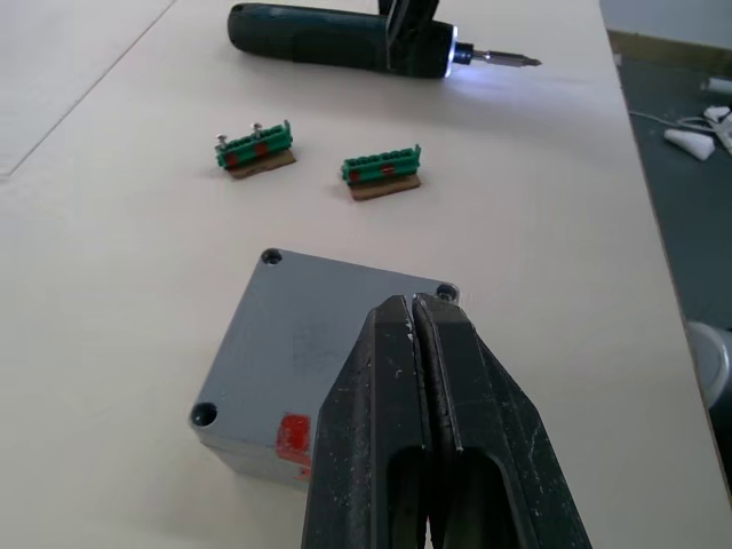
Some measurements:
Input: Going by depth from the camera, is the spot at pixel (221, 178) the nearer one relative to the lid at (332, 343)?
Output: No
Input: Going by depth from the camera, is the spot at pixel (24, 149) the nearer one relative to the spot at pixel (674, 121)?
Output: Yes
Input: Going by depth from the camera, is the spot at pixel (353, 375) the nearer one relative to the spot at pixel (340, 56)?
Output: Yes
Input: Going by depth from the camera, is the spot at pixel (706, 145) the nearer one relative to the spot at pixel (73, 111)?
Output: No
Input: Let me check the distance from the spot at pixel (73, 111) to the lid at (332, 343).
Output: 247 mm
